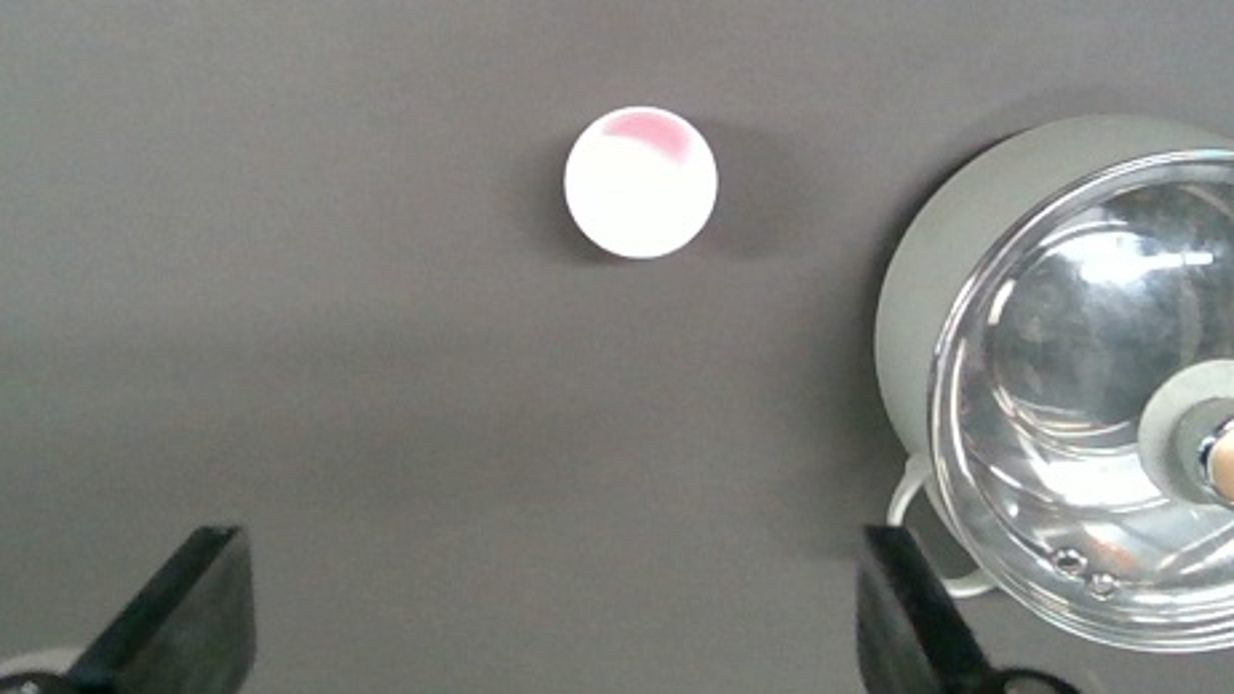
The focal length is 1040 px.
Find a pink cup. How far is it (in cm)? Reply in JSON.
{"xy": [642, 182], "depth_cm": 53.2}
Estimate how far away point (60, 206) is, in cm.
61.7
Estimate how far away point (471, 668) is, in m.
0.661
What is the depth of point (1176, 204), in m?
0.537
